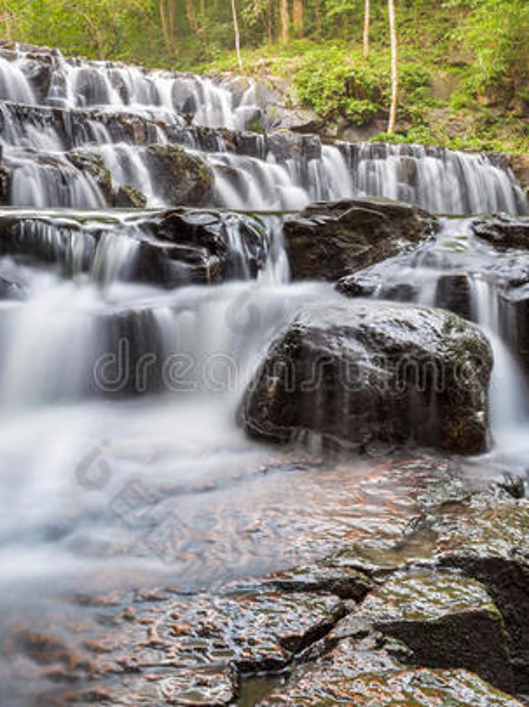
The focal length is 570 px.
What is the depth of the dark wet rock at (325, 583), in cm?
188.3
